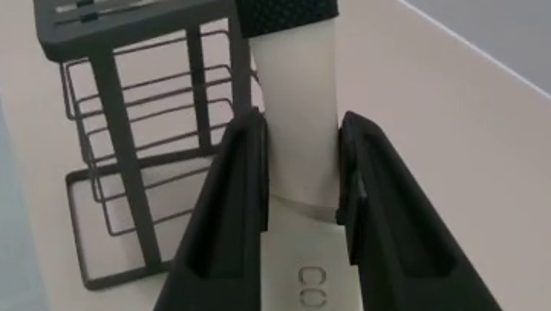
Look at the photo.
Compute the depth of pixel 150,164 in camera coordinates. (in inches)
16.9 in.
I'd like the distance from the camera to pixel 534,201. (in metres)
0.423 m.
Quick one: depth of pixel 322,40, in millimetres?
104 mm.
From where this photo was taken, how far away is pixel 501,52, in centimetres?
66.9 cm.
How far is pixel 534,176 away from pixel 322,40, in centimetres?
40.8 cm.
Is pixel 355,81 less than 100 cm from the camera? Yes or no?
Yes.
